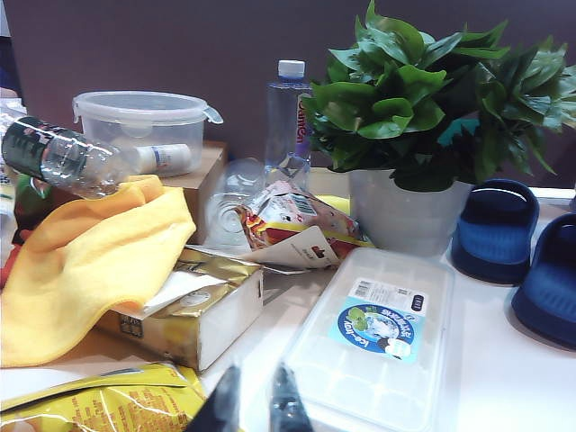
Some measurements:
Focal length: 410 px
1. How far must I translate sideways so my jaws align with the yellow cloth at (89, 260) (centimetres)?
18.4 left
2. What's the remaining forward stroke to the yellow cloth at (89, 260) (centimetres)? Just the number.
23.6
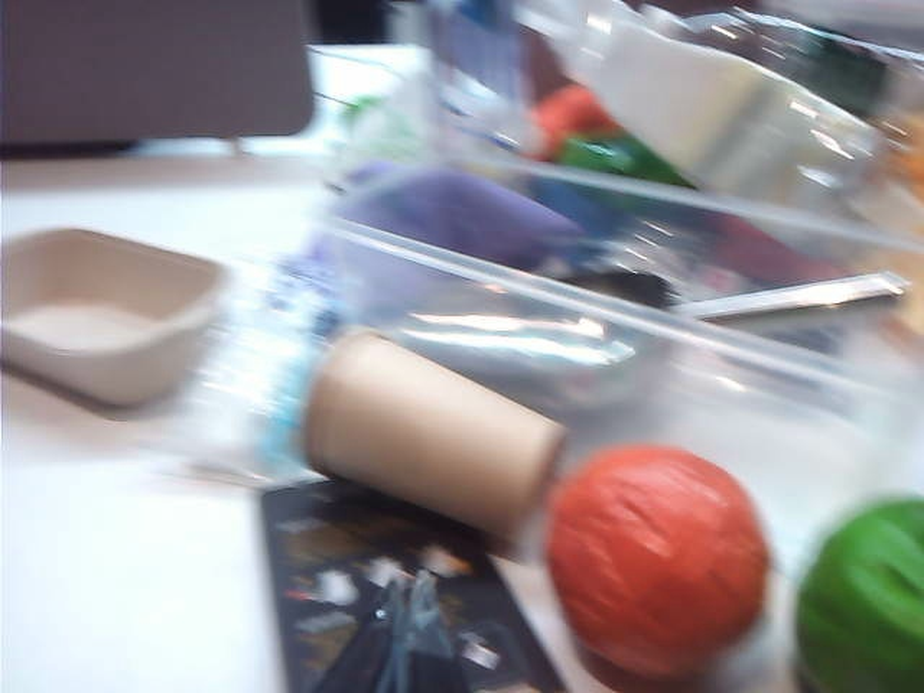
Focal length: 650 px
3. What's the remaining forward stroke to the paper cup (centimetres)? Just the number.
14.7
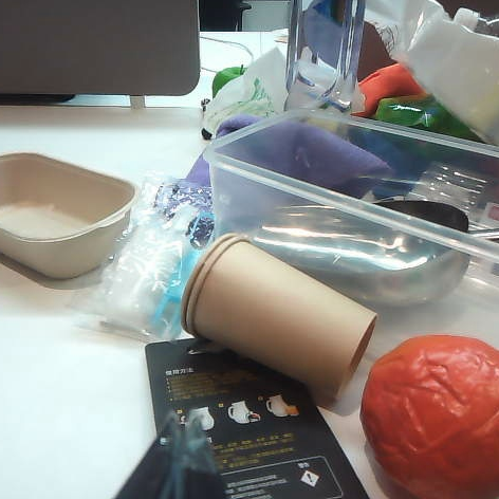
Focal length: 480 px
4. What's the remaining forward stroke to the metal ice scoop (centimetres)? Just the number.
18.4
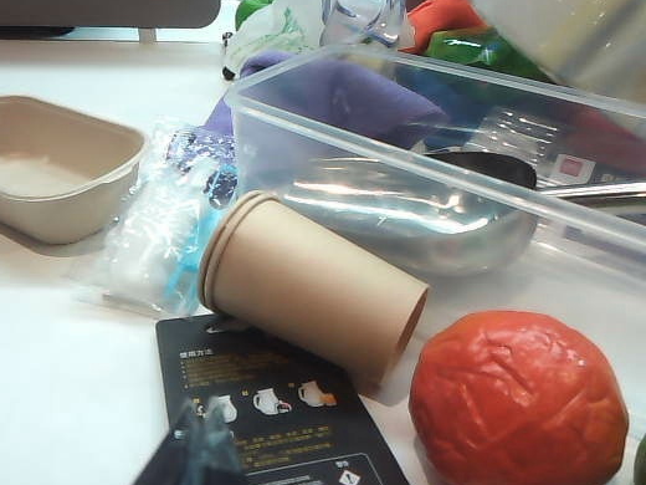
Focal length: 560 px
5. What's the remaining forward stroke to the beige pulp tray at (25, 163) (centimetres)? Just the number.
35.2
